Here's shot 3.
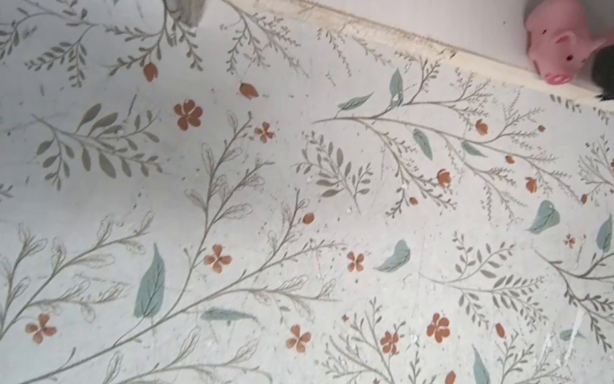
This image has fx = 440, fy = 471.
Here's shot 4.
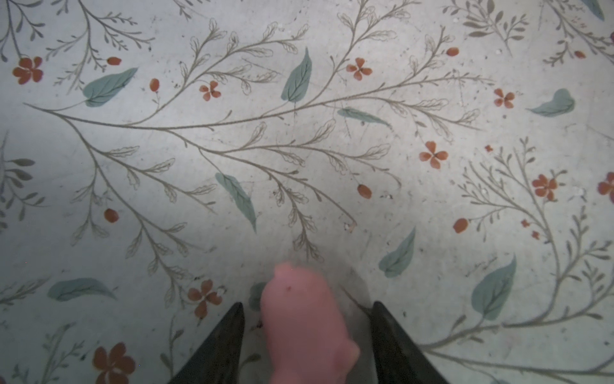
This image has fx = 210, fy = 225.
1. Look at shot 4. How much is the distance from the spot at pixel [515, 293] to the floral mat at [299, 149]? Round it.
0.12 m.
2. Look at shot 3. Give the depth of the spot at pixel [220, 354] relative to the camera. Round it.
0.24 m.
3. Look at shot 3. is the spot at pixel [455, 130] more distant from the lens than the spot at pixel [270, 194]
Yes.
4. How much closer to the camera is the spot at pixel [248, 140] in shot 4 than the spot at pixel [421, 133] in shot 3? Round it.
0.19 m.
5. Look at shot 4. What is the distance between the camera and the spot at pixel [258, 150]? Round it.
0.12 m.
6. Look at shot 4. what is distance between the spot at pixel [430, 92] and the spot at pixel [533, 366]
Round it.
0.13 m.
